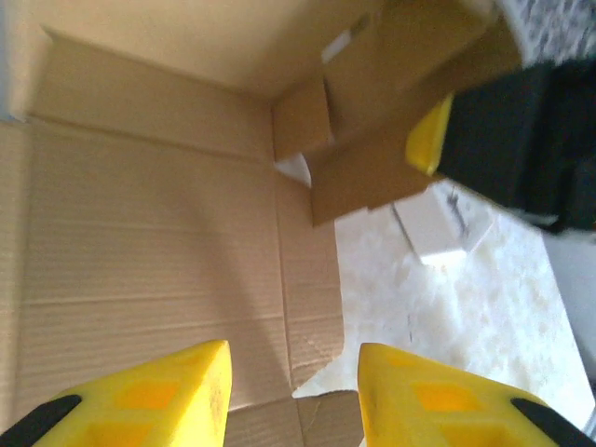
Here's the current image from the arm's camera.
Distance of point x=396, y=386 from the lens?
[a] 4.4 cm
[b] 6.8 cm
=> [b]
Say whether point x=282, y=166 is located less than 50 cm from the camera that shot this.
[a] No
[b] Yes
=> [b]
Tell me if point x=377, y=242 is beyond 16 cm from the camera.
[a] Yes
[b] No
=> [a]
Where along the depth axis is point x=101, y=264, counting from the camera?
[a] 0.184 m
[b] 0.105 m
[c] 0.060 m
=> [a]
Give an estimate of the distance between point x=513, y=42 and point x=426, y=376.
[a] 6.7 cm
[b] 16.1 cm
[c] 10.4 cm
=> [b]
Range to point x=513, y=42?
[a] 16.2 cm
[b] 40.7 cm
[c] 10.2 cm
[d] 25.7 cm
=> [a]
